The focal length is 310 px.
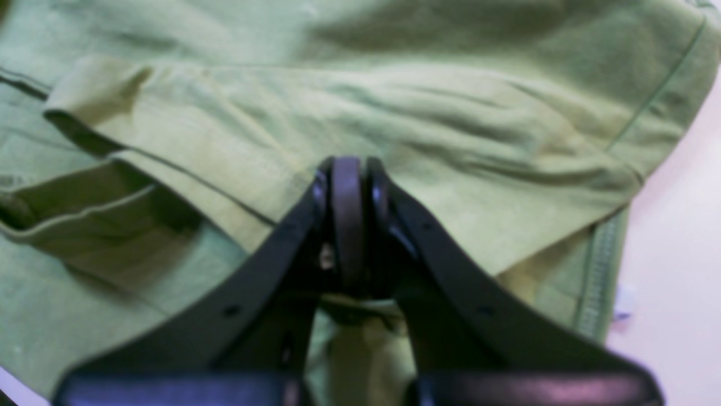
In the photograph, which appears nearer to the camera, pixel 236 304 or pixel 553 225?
pixel 236 304

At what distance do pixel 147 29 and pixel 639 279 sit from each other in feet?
0.746

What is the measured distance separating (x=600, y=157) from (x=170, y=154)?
0.164 metres

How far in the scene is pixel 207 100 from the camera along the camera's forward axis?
0.397ft

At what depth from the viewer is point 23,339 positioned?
118 mm

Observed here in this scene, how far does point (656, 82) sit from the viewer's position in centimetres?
12.3

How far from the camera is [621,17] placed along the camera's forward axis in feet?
0.403

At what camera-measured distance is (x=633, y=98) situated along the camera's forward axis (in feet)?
0.410

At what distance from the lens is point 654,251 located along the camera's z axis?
4.66 inches

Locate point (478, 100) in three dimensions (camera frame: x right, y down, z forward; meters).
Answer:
(0.047, -0.041, 0.123)

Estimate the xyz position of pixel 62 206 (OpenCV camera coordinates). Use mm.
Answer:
(-110, 1, 112)

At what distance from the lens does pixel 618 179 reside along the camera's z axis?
11.9cm

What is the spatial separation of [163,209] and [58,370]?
75 mm

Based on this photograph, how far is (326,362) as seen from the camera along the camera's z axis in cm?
11.1

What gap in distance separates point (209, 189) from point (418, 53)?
10.1 cm

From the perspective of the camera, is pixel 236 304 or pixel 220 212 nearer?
pixel 236 304

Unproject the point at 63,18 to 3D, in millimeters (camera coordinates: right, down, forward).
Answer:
(-136, -84, 138)

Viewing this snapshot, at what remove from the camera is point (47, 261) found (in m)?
0.124

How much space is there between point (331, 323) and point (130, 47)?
0.148 metres

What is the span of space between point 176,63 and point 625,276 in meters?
0.204
